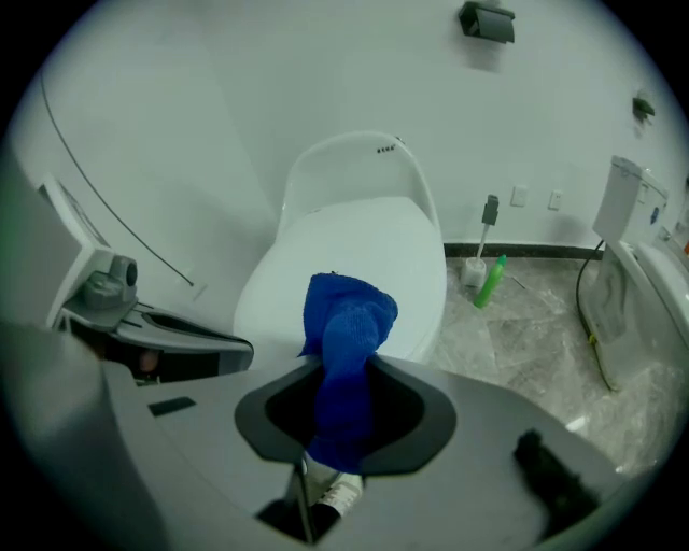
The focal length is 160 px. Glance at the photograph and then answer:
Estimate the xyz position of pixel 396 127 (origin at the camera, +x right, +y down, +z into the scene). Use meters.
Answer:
(0.189, -0.566, 0.484)

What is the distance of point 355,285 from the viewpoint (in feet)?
0.388

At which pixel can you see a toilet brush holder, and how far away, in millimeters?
[476,270], 599 millimeters

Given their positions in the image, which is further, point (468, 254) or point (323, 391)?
point (468, 254)

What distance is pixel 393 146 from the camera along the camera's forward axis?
0.345 m

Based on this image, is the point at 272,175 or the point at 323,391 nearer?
the point at 323,391

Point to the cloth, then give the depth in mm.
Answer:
[347,328], 94 mm

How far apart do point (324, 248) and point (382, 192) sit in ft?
0.789

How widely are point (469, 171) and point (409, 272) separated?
67.0 cm

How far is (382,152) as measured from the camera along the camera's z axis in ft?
1.184

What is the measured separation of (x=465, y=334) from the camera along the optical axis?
0.509m

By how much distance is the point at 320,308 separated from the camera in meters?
0.117

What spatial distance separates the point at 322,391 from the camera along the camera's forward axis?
81 millimetres

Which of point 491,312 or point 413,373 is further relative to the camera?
point 491,312

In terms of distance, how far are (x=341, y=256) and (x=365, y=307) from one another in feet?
0.578

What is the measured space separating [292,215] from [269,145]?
51.7 cm

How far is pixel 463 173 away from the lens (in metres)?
0.530

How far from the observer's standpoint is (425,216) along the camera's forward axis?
11.89 inches

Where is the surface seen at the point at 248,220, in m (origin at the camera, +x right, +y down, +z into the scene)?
(-0.498, -0.274, 0.719)

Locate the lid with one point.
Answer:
[366,259]
